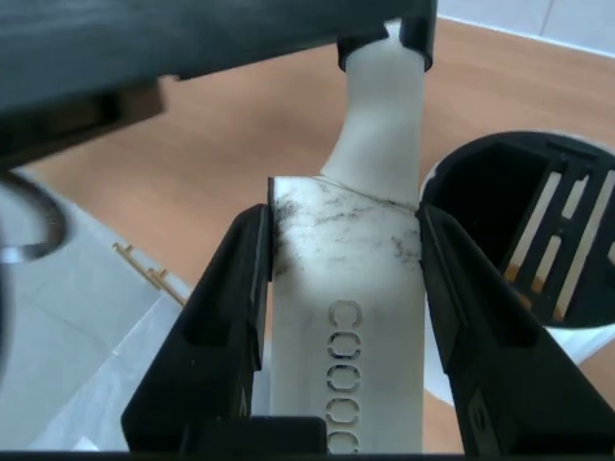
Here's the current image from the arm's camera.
(1) Camera distance of the spot at pixel <490, 119> (cm)? Digits only.
Solution: 60.5
(2) Which object, the spot at pixel <280, 139> or the spot at pixel <369, 144>, has more distance to the camera?
Solution: spot at pixel <280, 139>
(3) I need the actual distance from the spot at pixel <280, 139> to the spot at pixel <369, 144>, not the on-screen one. (in cm) Digits only.
Solution: 53.4
(4) Are the camera and the spot at pixel <317, 56> more than 110 cm apart? Return a boolean.
Solution: False
(5) Can you tell how far the spot at pixel <167, 320> is from the camera (cm)? Digits only.
Solution: 133.1
